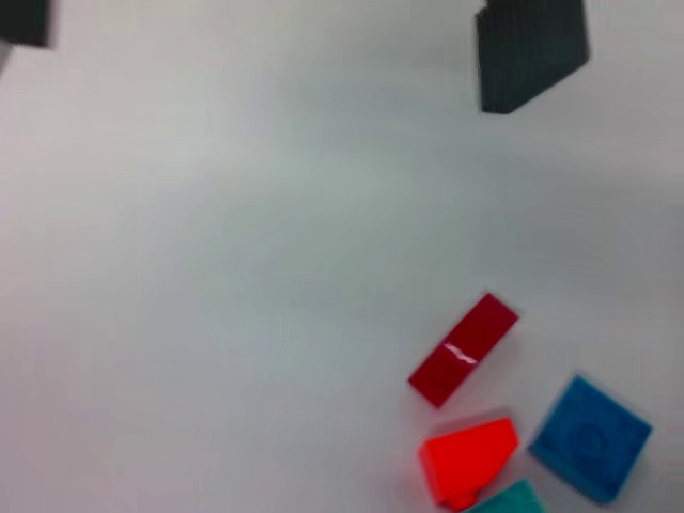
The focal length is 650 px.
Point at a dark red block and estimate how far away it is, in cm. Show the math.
Pixel: (464, 348)
Edge pixels: (422, 395), (503, 304)
Size in the image = sqrt((503 - 422)**2 + (395 - 304)**2) = 122 px
Actual size ~ 4.7 cm
Distance = focal length * actual size / size in the image = 650 * 4.7 / 122 = 25.0 cm
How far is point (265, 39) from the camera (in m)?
0.321
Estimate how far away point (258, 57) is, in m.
0.316
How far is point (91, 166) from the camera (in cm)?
28.1
